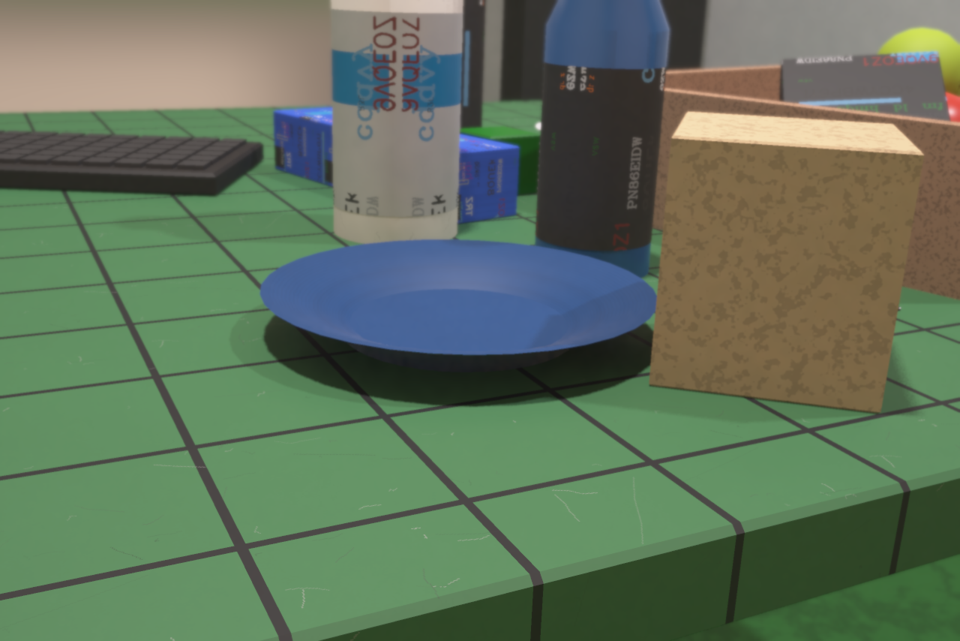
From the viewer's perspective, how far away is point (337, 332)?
13.62 inches

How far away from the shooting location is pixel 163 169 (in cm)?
61.4

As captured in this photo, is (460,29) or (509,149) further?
(509,149)

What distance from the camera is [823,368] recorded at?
326mm

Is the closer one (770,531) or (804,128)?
(770,531)

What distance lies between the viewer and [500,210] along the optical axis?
1.897 ft

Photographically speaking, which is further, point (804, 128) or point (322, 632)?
point (804, 128)

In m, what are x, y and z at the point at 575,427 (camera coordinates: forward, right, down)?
(0.309, 0.029, 0.032)

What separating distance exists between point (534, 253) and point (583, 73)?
79 millimetres

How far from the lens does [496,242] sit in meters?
0.453

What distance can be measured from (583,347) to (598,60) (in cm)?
13.1

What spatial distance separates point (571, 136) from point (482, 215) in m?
0.134

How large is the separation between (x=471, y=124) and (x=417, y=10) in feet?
0.777

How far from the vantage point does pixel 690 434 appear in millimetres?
307

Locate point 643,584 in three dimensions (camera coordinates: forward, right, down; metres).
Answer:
(0.245, 0.039, 0.063)

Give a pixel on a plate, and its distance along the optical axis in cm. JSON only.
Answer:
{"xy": [458, 302], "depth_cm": 41.2}

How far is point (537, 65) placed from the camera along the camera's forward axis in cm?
348.5

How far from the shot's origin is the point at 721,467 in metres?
0.286
